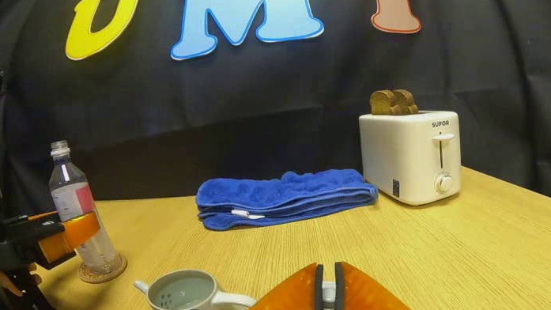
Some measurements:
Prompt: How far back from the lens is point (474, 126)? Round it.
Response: approx. 22 in

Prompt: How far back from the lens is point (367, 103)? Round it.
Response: approx. 24 in

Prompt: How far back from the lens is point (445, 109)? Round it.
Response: approx. 24 in

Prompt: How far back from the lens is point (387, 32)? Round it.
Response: approx. 23 in

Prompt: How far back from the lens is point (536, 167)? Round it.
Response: approx. 15 in

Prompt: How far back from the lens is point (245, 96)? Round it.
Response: approx. 24 in

